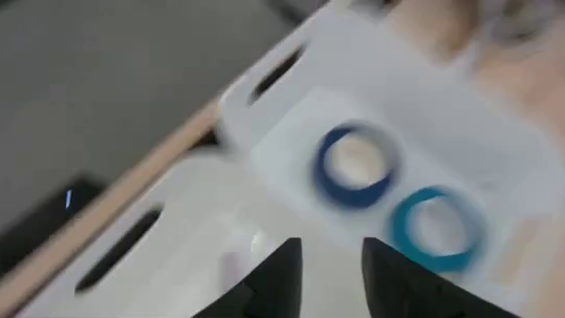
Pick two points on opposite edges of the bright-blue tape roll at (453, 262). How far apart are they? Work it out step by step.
True size: about 6.1 cm
Edge pixels: (400, 203), (473, 257)
Size in the image = sqrt((473 - 400)^2 + (257 - 203)^2) = 91 px
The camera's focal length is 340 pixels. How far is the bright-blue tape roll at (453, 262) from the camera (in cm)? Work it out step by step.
Distance from the camera = focal length * true size / size in the image = 340 * 6.1 / 91 = 22.8 cm
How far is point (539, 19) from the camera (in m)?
0.36
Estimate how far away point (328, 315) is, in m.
0.23
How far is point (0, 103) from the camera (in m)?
1.08
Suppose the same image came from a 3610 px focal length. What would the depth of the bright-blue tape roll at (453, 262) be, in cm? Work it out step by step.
Distance from the camera = focal length * true size / size in the image = 3610 * 6.1 / 91 = 242.0 cm
